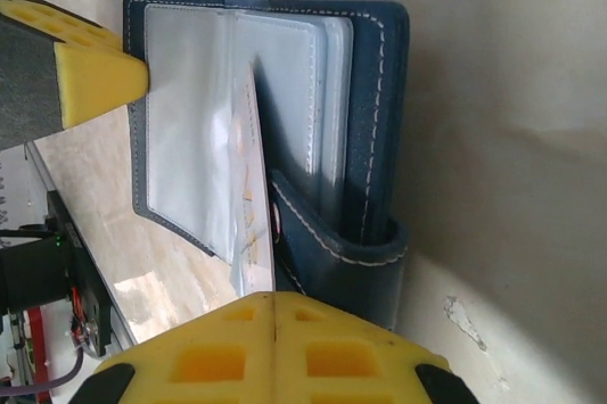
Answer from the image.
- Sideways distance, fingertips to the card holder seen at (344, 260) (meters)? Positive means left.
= -0.012
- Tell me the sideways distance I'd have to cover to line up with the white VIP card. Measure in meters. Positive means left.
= +0.006
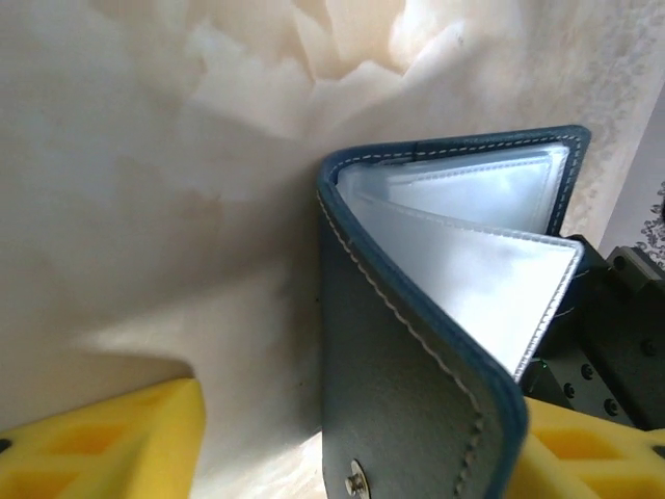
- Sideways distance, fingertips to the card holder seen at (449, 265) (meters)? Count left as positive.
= -0.032
